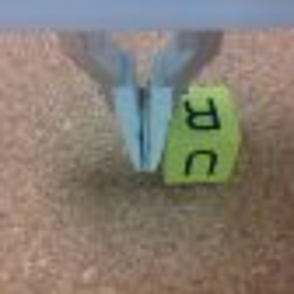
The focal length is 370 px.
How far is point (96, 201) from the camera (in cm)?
20.3
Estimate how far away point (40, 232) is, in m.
0.20
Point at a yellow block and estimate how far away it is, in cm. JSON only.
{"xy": [194, 141], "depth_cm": 16.3}
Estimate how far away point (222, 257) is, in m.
0.17
